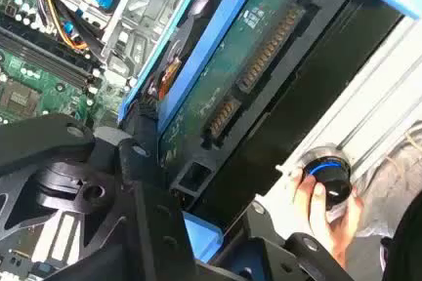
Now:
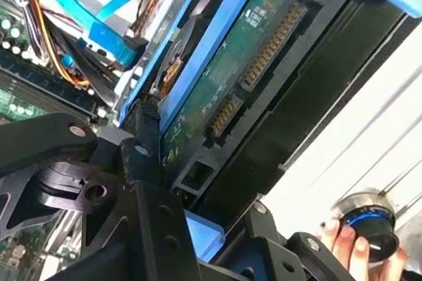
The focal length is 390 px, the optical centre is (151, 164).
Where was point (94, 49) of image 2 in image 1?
[89, 19]
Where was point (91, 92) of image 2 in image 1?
[87, 56]
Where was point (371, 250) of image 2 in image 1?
[328, 195]
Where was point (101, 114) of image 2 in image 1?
[95, 74]
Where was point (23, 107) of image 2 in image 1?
[32, 71]
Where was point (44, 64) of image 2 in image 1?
[49, 32]
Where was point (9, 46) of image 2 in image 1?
[21, 18]
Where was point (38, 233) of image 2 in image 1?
hidden
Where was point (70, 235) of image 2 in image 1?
hidden
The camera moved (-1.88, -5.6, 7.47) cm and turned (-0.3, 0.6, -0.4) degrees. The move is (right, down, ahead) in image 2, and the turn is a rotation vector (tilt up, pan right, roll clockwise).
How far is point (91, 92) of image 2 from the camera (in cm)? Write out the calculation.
Match in image 1: (87, 56)
Lens distortion: small
Corrected for the turn = (87, 56) rotated by (0.3, -0.6, 0.4) degrees = (83, 53)
Parallax in y = 53 − 92 = -39 px
Pixels from centre = 53 − 164 = -111 px
Depth = (focal length × move down − pixels from centre × move ahead) / parallax = (390 × (-5.6) − (-111) × 7.47) / (-39) = (-2184 − (-829.17)) / (-39) = -1354.83 / (-39) = 34.7 cm
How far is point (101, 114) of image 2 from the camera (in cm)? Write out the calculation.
Match in image 1: (95, 74)
Lens distortion: small
Corrected for the turn = (95, 74) rotated by (0.3, -0.6, 0.4) degrees = (91, 71)
Parallax in y = 71 − 114 = -43 px
Pixels from centre = 71 − 164 = -93 px
Depth = (focal length × move down − pixels from centre × move ahead) / parallax = (390 × (-5.6) − (-93) × 7.47) / (-43) = (-2184 − (-694.71)) / (-43) = -1489.29 / (-43) = 34.6 cm
